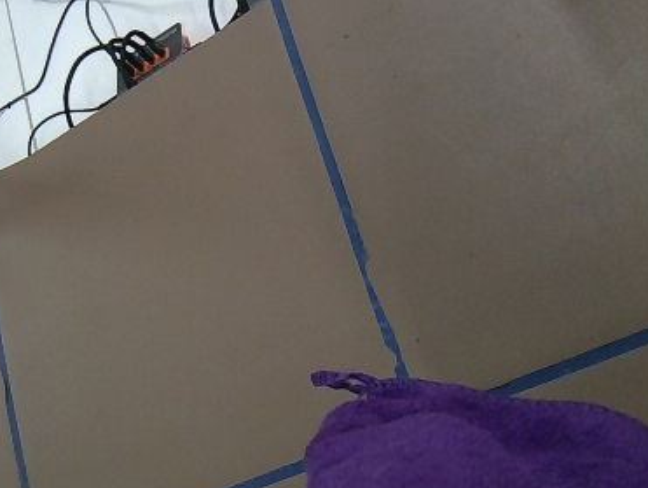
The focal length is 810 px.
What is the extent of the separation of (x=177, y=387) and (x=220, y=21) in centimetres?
40.2

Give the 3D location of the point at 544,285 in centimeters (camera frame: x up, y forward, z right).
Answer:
(-3.0, 57.7, 15.5)

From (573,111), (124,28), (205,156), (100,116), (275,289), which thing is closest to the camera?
(573,111)

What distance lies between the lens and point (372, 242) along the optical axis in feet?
2.11

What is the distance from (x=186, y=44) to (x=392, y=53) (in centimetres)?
31.1

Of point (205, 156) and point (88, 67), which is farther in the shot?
point (88, 67)

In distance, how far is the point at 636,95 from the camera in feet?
1.89

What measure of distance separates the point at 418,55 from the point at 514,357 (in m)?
0.25

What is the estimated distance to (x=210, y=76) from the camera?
29.50 inches

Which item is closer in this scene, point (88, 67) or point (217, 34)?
point (217, 34)

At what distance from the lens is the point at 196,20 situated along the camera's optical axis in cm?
90.4

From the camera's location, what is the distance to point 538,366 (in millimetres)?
567

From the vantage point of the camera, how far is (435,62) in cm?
64.9

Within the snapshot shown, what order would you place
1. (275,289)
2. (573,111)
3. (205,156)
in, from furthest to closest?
(205,156)
(275,289)
(573,111)

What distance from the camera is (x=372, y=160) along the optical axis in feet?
2.15

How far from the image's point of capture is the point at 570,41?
1.982 ft

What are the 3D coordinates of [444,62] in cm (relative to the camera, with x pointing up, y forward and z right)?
(14.2, 64.5, 9.4)

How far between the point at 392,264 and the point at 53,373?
35.9 cm

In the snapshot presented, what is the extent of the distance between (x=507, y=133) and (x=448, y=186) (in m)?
0.06

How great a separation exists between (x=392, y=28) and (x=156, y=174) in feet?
0.83

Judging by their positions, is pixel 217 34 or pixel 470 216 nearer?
pixel 470 216

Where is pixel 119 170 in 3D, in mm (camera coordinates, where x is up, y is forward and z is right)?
(71, 777, -198)

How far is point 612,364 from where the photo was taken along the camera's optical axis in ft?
1.79
